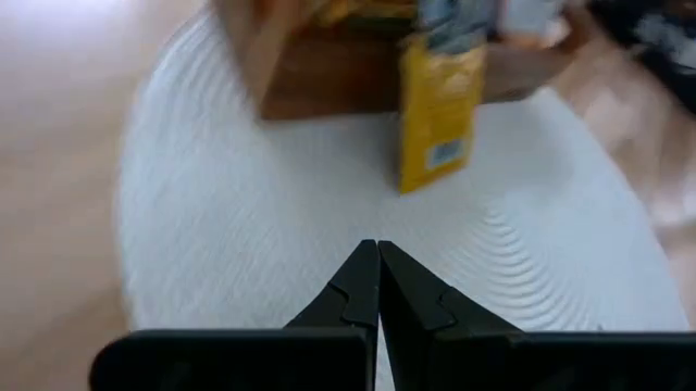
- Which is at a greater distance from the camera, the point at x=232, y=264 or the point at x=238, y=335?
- The point at x=232, y=264
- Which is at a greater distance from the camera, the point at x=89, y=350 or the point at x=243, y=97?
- The point at x=243, y=97
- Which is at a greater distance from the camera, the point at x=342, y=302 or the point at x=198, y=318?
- The point at x=198, y=318
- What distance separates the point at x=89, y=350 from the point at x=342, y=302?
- ~9.0 cm
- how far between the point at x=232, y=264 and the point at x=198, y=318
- ~2.3 cm
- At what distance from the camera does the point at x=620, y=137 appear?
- ~39.5 cm
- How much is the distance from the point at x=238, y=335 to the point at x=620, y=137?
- ~48.7 cm
